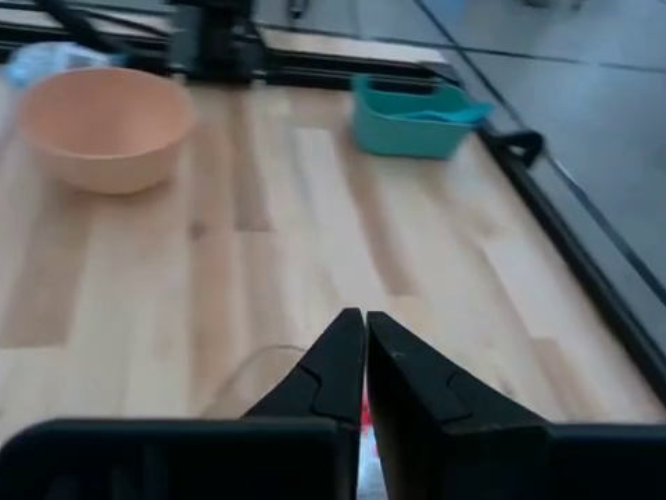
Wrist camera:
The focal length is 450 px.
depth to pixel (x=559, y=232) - 0.520 m
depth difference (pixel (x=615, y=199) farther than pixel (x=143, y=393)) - 2.000 m
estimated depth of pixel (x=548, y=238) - 0.530 m
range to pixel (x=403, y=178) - 0.552 m
